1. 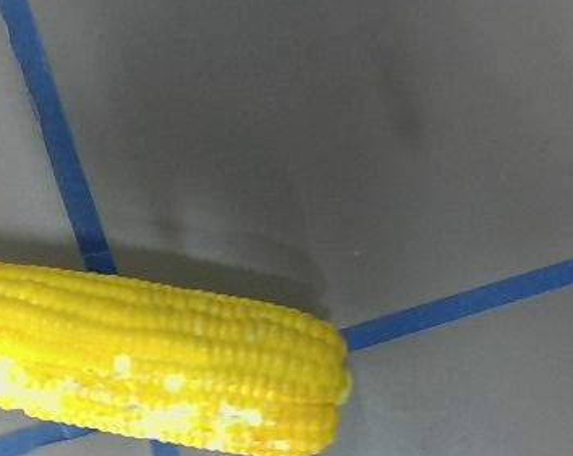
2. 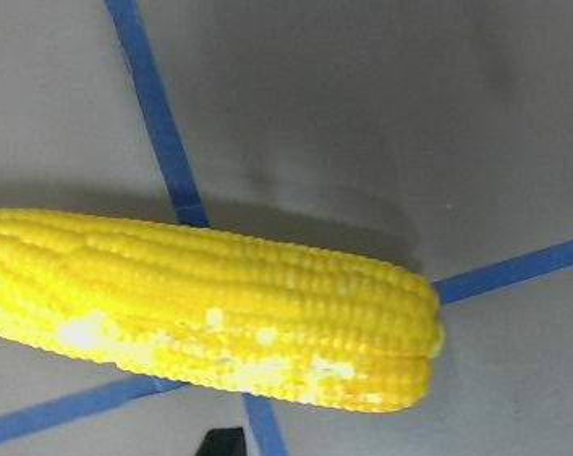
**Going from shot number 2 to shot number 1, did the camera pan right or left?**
right

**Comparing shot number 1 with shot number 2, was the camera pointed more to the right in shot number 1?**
yes

